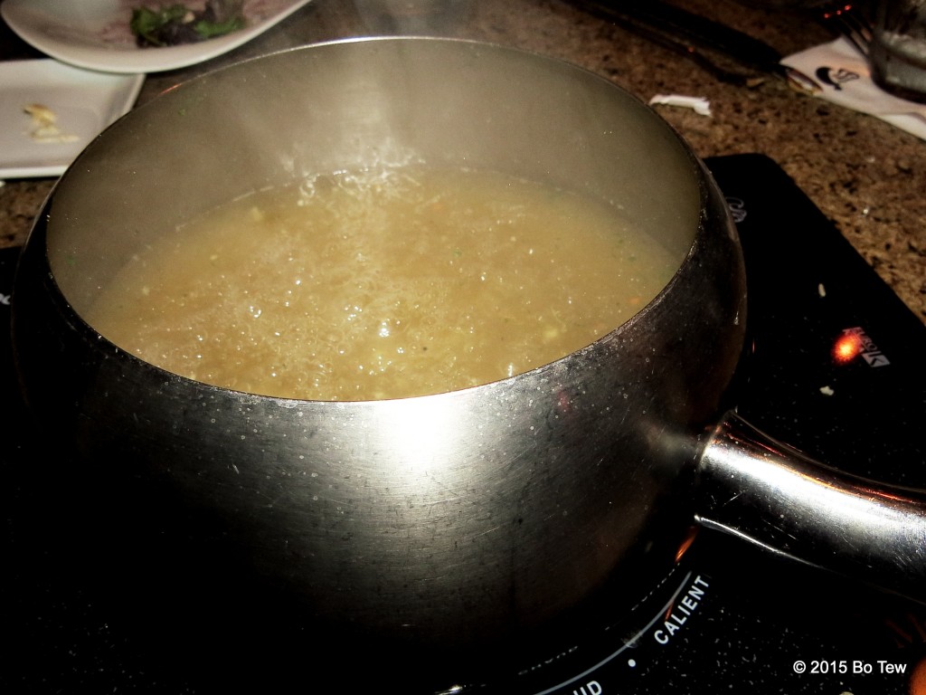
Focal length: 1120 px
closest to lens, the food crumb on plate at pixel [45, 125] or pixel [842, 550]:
pixel [842, 550]
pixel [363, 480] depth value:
23.2 cm
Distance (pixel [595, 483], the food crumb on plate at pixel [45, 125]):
33.3 cm
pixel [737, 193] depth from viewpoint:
41.6 cm
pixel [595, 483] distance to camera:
23.9 cm
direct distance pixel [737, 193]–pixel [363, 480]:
23.7 cm
